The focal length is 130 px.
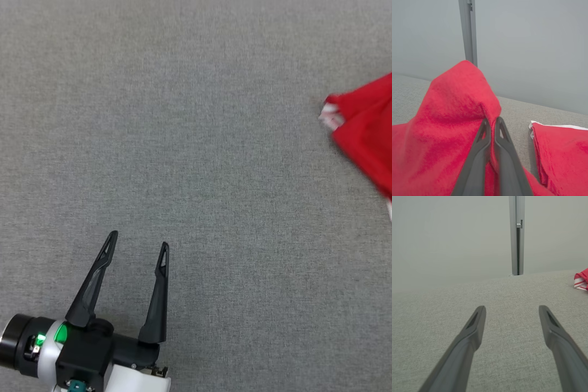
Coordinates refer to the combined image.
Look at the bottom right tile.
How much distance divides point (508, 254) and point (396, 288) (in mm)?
577

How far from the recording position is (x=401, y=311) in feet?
0.99

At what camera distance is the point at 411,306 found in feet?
1.02

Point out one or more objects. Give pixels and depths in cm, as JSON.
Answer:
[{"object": "upright post", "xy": [517, 236], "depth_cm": 63.4}, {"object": "wall", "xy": [423, 236], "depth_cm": 63.0}]

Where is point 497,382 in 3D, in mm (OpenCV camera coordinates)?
(7, 97, 141)

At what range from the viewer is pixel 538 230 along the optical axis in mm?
608

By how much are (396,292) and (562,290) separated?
0.78 metres

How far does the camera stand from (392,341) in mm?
223

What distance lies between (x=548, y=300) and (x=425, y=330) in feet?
0.74

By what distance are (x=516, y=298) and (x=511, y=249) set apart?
1.491 feet

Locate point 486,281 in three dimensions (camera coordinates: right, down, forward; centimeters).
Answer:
(-0.8, -3.4, 39.1)

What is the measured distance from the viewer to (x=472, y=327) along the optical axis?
8.1 centimetres

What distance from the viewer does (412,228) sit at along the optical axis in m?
0.61

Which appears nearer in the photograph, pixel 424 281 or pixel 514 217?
pixel 514 217

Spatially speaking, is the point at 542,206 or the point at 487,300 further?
the point at 542,206

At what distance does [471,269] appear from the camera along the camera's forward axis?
2.322 ft

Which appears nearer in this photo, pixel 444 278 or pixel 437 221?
pixel 437 221

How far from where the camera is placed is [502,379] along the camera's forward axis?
5.62 inches
